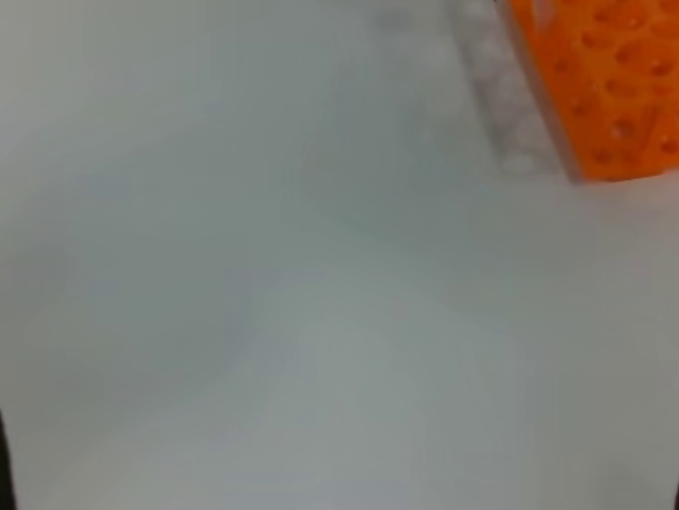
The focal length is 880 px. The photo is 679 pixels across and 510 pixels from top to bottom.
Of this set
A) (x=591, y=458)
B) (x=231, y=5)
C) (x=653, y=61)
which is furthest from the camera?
(x=231, y=5)

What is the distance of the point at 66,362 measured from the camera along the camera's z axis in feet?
1.212

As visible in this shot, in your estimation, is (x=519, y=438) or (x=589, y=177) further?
(x=589, y=177)

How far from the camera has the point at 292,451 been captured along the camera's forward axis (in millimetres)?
344

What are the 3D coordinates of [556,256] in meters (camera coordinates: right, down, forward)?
(0.098, 0.001, 0.401)

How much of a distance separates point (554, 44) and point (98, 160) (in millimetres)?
238

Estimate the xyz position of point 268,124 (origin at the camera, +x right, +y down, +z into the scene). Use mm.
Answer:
(-37, -68, 455)

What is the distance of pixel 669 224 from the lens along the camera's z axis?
412mm

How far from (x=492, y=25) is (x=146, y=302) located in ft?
0.839

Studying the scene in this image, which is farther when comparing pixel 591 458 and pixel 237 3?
pixel 237 3

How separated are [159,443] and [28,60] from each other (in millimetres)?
251

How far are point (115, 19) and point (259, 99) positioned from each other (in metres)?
0.110

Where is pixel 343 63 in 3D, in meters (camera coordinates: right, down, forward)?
(0.002, -0.105, 0.484)

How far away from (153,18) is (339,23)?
0.108 meters

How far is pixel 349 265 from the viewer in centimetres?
39.9

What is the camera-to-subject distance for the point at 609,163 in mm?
423

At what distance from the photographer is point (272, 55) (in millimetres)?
488

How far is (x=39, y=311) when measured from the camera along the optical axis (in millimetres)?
385

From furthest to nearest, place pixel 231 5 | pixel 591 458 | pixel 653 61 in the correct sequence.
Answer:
pixel 231 5
pixel 653 61
pixel 591 458

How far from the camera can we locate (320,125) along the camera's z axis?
45.5 centimetres

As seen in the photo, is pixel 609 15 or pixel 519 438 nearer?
pixel 519 438

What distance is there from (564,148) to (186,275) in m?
0.197

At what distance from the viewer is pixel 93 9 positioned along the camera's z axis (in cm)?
51.4
